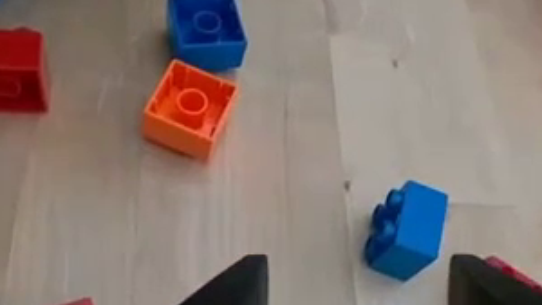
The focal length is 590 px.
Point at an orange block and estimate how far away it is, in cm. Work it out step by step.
Pixel: (194, 100)
Endpoints: (171, 149), (203, 72)
Size in pixels = sqrt((203 - 171)**2 + (149 - 72)**2) = 83 px
Physical size ~ 3.7 cm
Depth = focal length * physical size / size in pixels = 590 * 3.7 / 83 = 26.3 cm
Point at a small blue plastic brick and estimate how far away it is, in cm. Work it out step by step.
Pixel: (401, 248)
Endpoints: (395, 277), (417, 182)
Size in pixels = sqrt((417 - 395)**2 + (277 - 182)**2) = 98 px
Physical size ~ 4.3 cm
Depth = focal length * physical size / size in pixels = 590 * 4.3 / 98 = 25.9 cm
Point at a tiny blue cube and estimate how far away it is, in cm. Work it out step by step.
Pixel: (205, 29)
Endpoints: (168, 32), (244, 32)
Size in pixels = 244 - 168 = 76 px
Physical size ~ 3.5 cm
Depth = focal length * physical size / size in pixels = 590 * 3.5 / 76 = 27.2 cm
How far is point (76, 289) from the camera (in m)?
0.23
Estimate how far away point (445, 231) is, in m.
0.28
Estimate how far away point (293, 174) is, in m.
0.27
